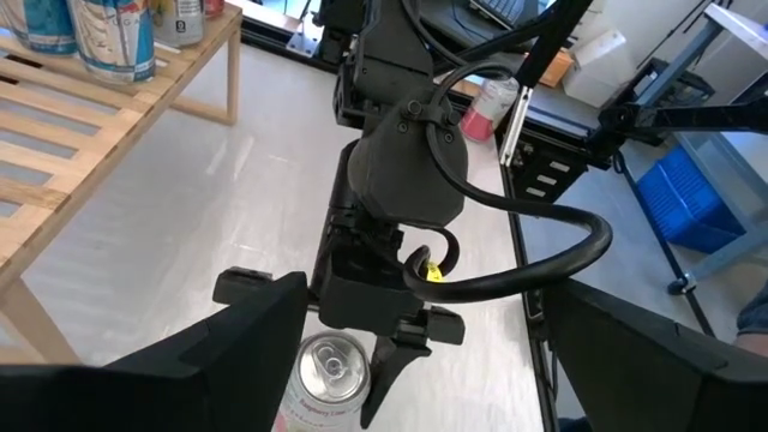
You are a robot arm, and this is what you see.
Along the gripper's pointing direction, the wooden strip at (52, 106) lies ahead of the fingertips by 7.6 inches.
The gripper's remaining advance to be level with the lid at (331, 355) is 4.9 inches.
Before approaching the wooden strip at (52, 106), the arm must first move 10.0 inches to the left and 1.5 inches up.
The lid at (331, 355) is positioned to the gripper's left.
The lateral shift required before the jaws line up with the pink-and-white canned beverage at (329, 383) is 1.9 inches to the left.
In the pointing direction, the distance still to close between the jaws and the pink-and-white canned beverage at (329, 383) is 4.3 inches.
